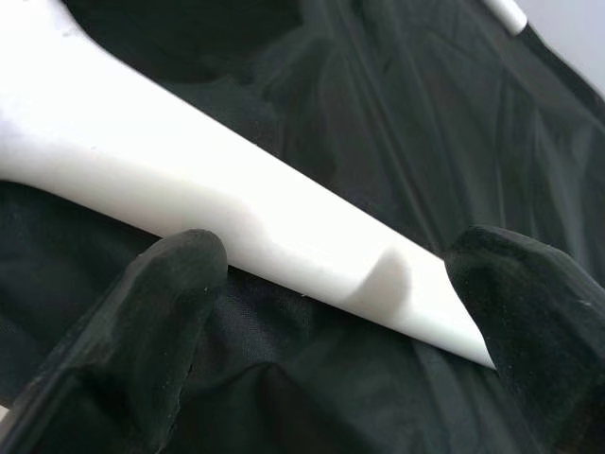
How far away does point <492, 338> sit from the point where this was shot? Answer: 8.0 cm
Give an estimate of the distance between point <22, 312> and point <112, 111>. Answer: 5.6 cm
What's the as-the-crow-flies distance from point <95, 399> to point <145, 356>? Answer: 0.9 cm
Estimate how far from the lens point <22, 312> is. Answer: 9.7 cm
